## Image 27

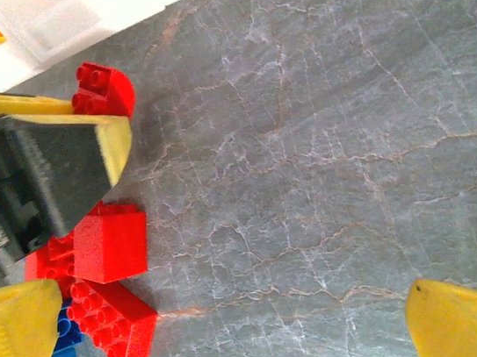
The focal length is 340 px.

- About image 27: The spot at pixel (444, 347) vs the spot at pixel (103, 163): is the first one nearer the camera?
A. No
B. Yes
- B. Yes
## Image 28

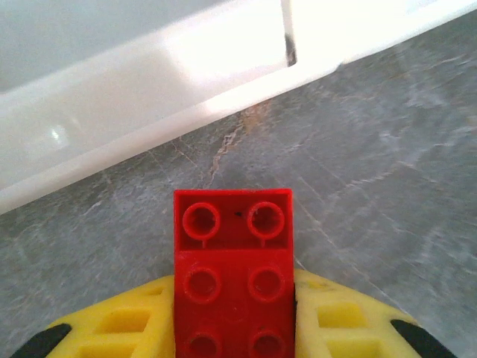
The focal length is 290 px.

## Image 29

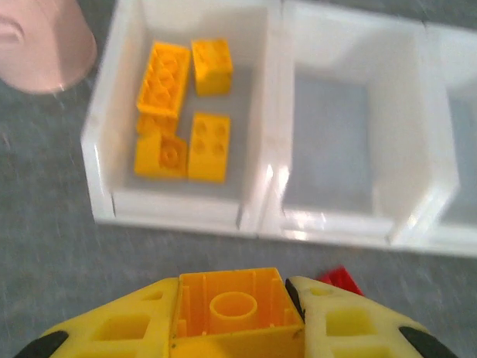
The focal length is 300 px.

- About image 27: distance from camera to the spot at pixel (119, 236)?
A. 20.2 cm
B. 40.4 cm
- A. 20.2 cm
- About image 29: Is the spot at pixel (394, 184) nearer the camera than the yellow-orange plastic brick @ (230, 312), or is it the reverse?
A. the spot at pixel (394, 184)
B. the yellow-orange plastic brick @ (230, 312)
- B. the yellow-orange plastic brick @ (230, 312)
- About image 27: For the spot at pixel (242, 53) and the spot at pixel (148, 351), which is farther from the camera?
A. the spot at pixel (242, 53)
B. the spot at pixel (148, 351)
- B. the spot at pixel (148, 351)
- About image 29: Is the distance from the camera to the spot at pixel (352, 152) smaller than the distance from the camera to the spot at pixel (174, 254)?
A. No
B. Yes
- A. No
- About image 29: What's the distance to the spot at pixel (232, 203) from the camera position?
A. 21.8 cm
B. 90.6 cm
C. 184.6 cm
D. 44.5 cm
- A. 21.8 cm
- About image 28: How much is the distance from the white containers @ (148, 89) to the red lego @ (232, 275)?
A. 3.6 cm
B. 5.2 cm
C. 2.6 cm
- B. 5.2 cm
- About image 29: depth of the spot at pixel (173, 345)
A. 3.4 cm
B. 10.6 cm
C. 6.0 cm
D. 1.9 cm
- C. 6.0 cm
